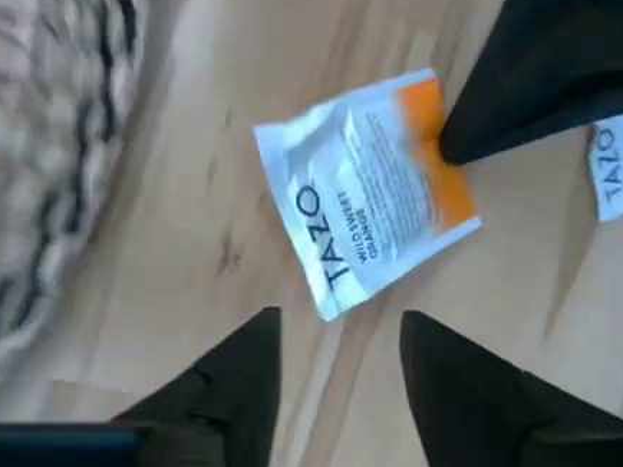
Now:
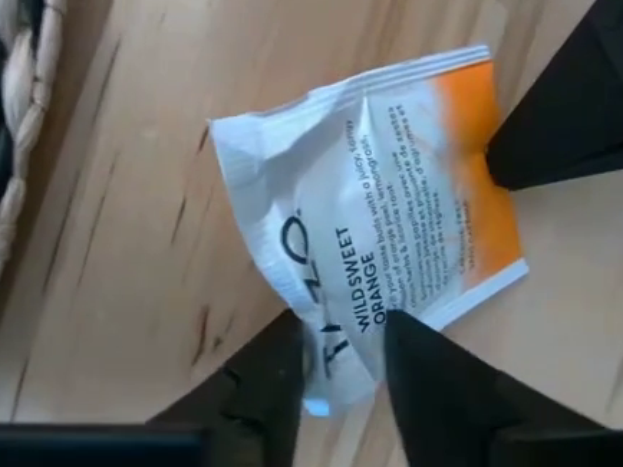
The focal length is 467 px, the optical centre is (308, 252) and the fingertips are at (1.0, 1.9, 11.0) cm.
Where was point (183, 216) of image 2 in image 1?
[214, 168]
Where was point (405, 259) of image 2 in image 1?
[387, 212]
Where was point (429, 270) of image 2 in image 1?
[406, 221]
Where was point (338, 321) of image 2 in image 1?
[341, 255]
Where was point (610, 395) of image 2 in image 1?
[544, 334]
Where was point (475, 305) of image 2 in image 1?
[444, 247]
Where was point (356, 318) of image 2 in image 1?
[357, 253]
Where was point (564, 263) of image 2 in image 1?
[503, 221]
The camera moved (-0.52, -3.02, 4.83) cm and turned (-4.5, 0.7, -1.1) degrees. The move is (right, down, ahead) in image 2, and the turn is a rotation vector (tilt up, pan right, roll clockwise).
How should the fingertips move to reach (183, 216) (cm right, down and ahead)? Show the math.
In image 1: (214, 168)
Lens distortion: small
Corrected for the turn = (214, 168) rotated by (4.5, -0.7, 1.1) degrees = (208, 127)
Disparity in y = 127 - 216 = -89 px
Pixels from centre = 127 - 252 = -125 px
Depth = (focal length · move down - pixels from centre · move ahead) / disparity = (467 · (-3.02) - (-125) · 4.83) / (-89) = (-1410.34 - (-603.75)) / (-89) = -806.59 / (-89) = 9.1 cm
Right of the camera = (x - centre x) · depth / focal length = (183 - 308) · 9.1 / 467 = -2.4 cm
Down from the camera = (y - centre y) · depth / focal length = (216 - 252) · 9.1 / 467 = -0.7 cm
From the fingertips = (right, down, depth) - fingertips = (-2.4, -0.7, 9.1) - (1.0, 1.9, 11.0) = (-3.4, -2.6, -1.9) cm
Between the fingers? no
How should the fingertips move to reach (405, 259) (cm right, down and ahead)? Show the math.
In image 1: (387, 212)
Lens distortion: small
Corrected for the turn = (387, 212) rotated by (4.5, -0.7, 1.1) degrees = (383, 176)
Disparity in y = 176 - 259 = -83 px
Pixels from centre = 176 - 252 = -76 px
Depth = (focal length · move down - pixels from centre · move ahead) / disparity = (467 · (-3.02) - (-76) · 4.83) / (-83) = (-1410.34 - (-367.08)) / (-83) = -1043.26 / (-83) = 12.6 cm
Right of the camera = (x - centre x) · depth / focal length = (405 - 308) · 12.6 / 467 = 2.6 cm
Down from the camera = (y - centre y) · depth / focal length = (259 - 252) · 12.6 / 467 = 0.2 cm
From the fingertips = (right, down, depth) - fingertips = (2.6, 0.2, 12.6) - (1.0, 1.9, 11.0) = (1.6, -1.7, 1.6) cm
Between the fingers? no
